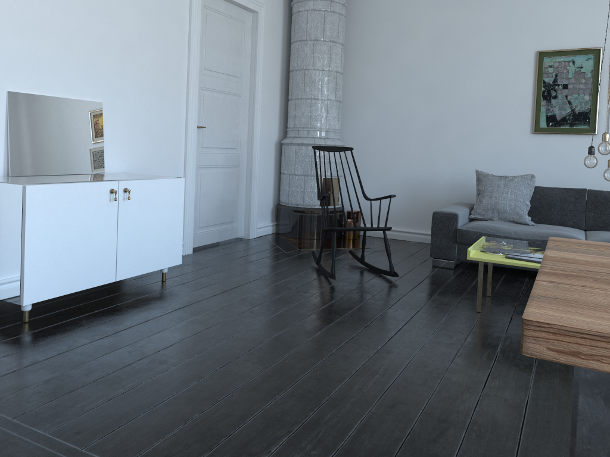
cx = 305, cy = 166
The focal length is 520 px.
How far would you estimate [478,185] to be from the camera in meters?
4.93

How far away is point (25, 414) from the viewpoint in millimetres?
1847

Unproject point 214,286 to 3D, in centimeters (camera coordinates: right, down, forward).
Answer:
(-62, 83, 360)

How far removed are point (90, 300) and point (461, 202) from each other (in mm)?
3645

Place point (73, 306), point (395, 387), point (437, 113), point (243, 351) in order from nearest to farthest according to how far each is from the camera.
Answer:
point (395, 387)
point (243, 351)
point (73, 306)
point (437, 113)

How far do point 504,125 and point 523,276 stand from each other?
1696mm

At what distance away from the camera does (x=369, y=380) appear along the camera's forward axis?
2.24m

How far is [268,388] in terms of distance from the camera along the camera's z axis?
213 cm

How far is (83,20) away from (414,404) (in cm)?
309

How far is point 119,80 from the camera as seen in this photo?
3.84m

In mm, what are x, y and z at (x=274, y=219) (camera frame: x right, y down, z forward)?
(-348, 611, 5951)

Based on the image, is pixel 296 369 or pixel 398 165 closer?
pixel 296 369

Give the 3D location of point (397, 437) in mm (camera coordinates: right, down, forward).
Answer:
(318, 933, 1801)

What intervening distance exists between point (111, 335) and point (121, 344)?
149mm

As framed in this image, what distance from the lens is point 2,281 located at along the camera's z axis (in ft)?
8.95

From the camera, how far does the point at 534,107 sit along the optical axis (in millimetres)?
5196

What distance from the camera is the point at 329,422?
188cm

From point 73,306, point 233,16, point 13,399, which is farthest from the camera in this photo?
point 233,16

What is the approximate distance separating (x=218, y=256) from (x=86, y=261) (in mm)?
1694

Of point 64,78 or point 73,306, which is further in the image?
point 64,78

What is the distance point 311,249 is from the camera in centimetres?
507

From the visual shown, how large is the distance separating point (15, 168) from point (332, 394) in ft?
7.47
